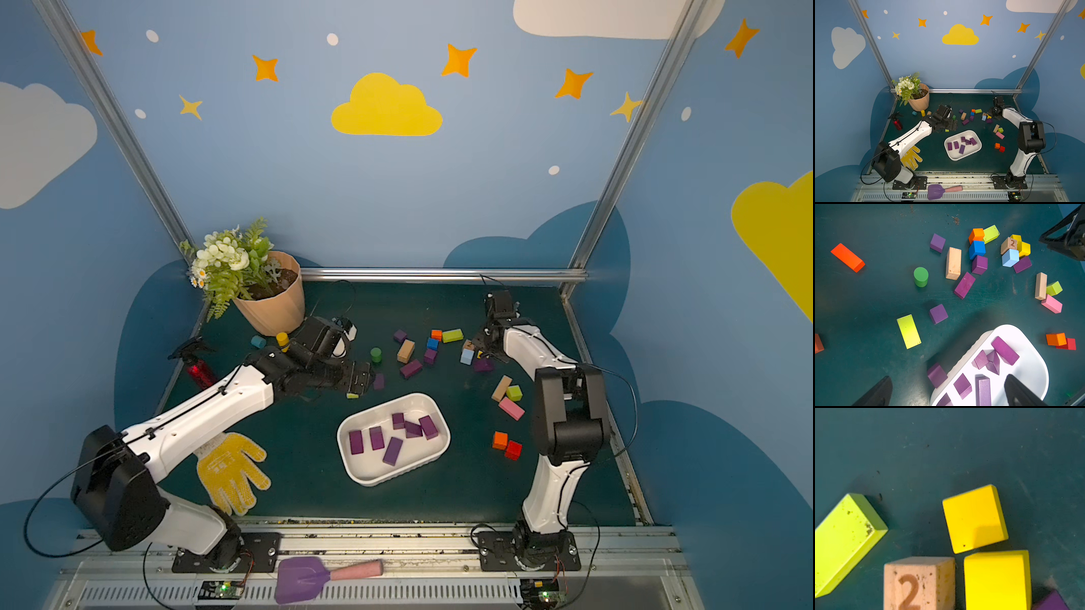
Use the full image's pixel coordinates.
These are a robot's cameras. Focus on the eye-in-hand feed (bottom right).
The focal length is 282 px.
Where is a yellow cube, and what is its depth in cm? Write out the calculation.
Pixel: (997, 587)
Edge pixels: (965, 588), (1031, 585)
Size in the image = √((1031 − 965)² + (588 − 585)²) = 66 px
Physical size ≈ 3.2 cm
Depth = focal length × physical size ÷ size in the image = 282 × 3.2 ÷ 66 = 13.7 cm
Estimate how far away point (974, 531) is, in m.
0.15
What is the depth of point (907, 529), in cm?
17.8
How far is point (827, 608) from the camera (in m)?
0.19
